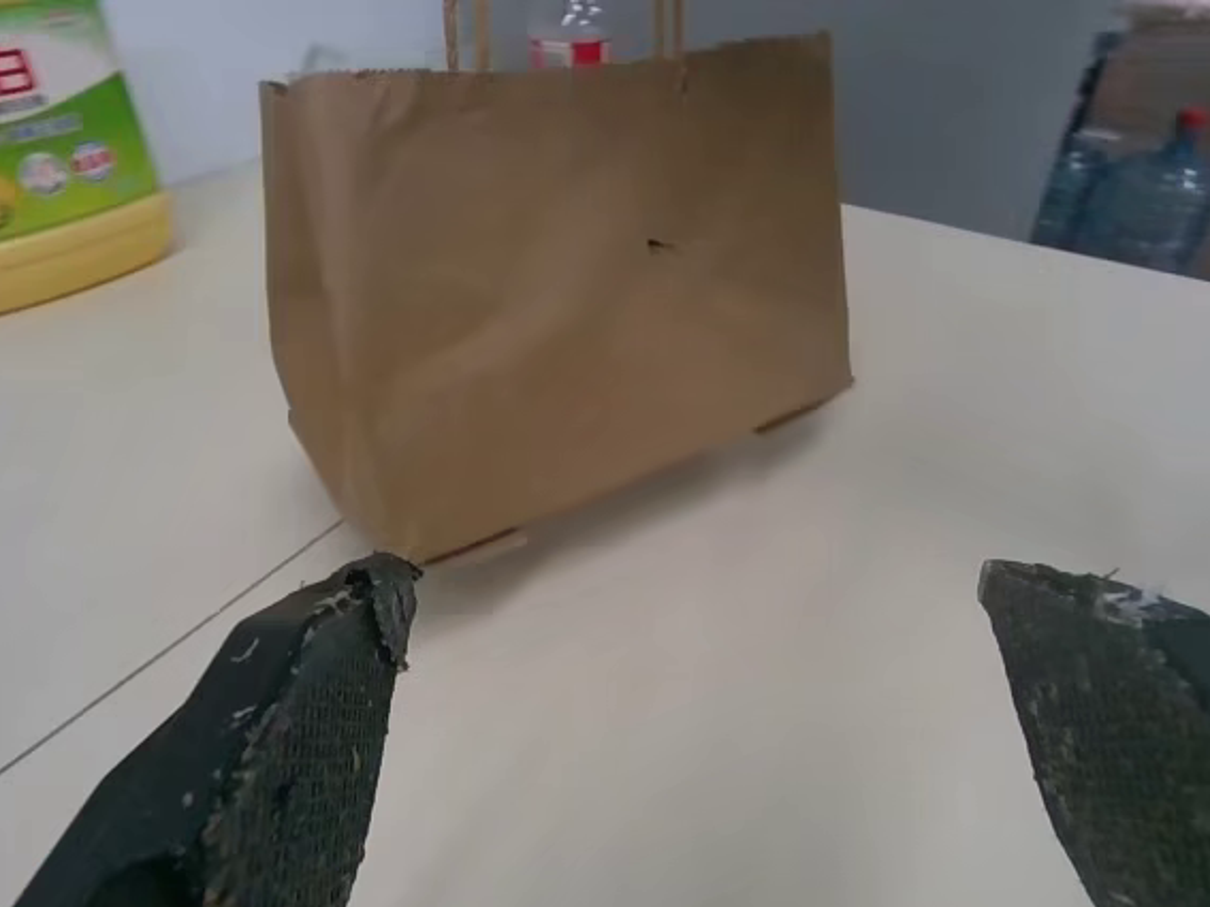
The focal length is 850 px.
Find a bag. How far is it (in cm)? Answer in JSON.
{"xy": [551, 282], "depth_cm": 25.0}
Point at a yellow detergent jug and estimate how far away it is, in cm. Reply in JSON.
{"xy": [58, 208], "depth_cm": 46.3}
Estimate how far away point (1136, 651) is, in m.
0.073
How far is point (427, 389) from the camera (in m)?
0.238
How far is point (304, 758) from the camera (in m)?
0.071
